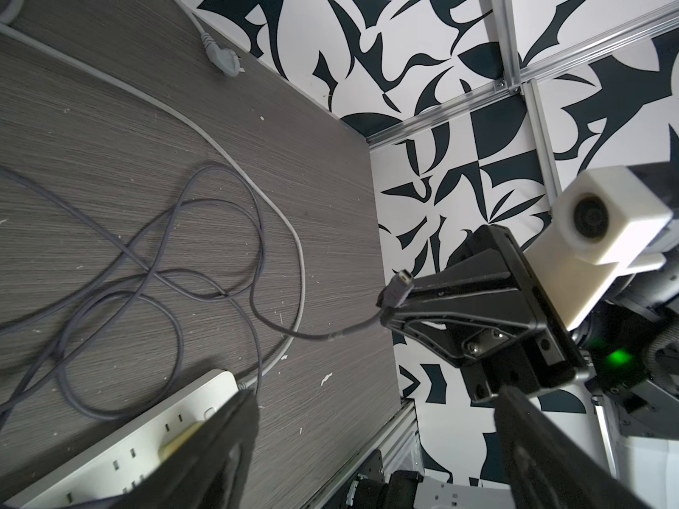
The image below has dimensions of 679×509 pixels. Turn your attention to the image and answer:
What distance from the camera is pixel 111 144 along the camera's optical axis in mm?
333

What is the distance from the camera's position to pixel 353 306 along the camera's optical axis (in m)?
0.659

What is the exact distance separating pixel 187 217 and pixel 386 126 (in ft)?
2.199

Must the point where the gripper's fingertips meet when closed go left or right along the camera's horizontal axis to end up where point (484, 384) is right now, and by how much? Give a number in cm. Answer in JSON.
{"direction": "right", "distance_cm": 7.9}

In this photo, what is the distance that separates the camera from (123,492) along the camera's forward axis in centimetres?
27.5

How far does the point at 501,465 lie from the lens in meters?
0.678

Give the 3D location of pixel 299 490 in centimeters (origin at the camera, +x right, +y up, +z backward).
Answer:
(-5.9, -34.3, -46.2)

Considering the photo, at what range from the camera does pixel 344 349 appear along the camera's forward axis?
610mm

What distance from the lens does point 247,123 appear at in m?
0.491

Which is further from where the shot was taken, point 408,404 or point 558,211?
point 408,404

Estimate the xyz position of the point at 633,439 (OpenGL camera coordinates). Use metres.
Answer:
(0.243, -0.144, -0.213)

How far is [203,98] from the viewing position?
1.411 ft

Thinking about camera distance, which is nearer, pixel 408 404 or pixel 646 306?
pixel 646 306

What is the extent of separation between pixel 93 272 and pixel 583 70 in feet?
3.098

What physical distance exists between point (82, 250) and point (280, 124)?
37.2cm

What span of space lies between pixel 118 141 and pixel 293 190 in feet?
0.877

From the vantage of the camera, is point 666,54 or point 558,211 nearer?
point 558,211

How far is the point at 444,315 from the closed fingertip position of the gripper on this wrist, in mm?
76

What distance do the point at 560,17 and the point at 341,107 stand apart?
0.504 m

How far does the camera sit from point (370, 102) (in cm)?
74.1

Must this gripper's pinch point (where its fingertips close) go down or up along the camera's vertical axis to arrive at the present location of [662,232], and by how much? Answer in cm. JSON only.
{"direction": "up", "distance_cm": 5.6}

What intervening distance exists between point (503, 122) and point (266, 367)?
75.4 cm

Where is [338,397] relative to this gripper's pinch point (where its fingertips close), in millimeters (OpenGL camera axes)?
(-10, -213, -472)

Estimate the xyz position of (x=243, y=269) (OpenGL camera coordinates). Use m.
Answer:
(-0.139, -0.019, -0.443)

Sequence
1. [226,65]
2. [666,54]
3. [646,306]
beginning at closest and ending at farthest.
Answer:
[646,306] → [226,65] → [666,54]

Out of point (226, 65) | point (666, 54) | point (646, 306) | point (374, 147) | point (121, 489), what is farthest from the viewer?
point (374, 147)

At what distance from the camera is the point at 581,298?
139 mm
